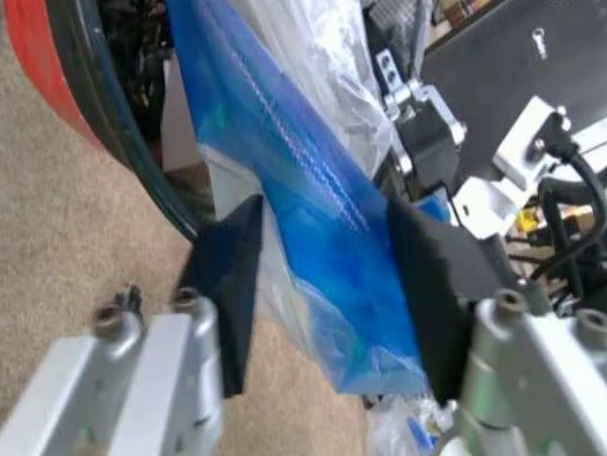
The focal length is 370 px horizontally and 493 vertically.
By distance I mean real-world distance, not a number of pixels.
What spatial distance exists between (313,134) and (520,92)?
0.630 metres

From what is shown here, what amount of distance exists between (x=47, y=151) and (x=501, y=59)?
688 millimetres

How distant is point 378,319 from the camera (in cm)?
14.9

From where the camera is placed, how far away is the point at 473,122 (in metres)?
0.669

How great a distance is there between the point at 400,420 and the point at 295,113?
72.2cm

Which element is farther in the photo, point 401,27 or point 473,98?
point 473,98

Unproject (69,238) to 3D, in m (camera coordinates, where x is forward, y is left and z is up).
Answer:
(0.425, 0.271, -0.010)

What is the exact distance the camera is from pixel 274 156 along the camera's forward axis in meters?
0.138

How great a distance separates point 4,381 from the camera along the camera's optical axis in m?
0.337

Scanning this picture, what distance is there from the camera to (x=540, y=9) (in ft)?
1.991

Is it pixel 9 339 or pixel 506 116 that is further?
pixel 506 116

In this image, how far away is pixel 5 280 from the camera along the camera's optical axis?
36.3cm

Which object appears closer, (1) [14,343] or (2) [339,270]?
(2) [339,270]

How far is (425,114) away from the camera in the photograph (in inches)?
9.68

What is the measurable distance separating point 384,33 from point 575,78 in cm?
48.3

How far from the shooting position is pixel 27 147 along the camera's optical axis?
1.361 feet

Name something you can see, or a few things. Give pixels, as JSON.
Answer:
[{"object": "trash bin", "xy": [101, 83]}]

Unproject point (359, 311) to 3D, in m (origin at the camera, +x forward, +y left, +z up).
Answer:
(0.149, -0.022, -0.025)
